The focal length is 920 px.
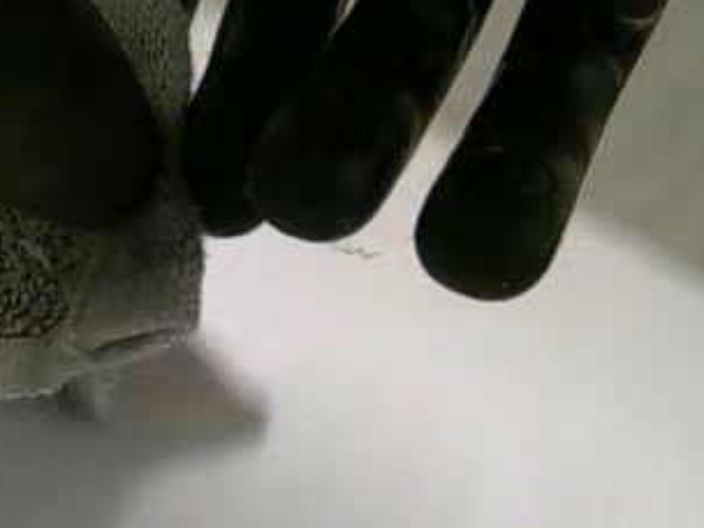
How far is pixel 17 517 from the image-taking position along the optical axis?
0.975 ft

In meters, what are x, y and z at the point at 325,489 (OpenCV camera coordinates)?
(-0.011, 0.093, 0.375)

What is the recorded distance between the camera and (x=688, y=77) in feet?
2.21

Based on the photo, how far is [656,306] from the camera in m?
0.66

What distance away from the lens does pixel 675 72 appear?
26.57 inches

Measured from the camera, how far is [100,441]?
1.120 ft

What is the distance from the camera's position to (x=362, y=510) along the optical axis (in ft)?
1.23

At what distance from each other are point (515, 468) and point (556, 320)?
159mm

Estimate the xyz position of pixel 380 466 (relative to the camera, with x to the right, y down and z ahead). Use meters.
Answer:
(0.012, 0.088, 0.401)

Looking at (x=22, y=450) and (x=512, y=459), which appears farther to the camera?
(x=512, y=459)

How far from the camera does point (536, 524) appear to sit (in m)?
0.41

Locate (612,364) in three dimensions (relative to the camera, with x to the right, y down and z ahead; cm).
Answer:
(14.9, 5.9, 56.1)

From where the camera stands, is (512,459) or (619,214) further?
(619,214)

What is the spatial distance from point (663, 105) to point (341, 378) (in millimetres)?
368

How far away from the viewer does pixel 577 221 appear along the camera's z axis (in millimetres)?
726

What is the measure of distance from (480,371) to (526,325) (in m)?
0.07

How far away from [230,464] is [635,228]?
0.46 m

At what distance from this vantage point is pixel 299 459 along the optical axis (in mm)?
382

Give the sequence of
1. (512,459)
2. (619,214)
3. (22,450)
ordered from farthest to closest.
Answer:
(619,214), (512,459), (22,450)

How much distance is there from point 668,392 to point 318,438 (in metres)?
0.26

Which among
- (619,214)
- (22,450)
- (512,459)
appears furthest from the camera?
(619,214)

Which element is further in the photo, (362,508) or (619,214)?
(619,214)

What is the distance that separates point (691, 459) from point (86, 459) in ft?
1.10
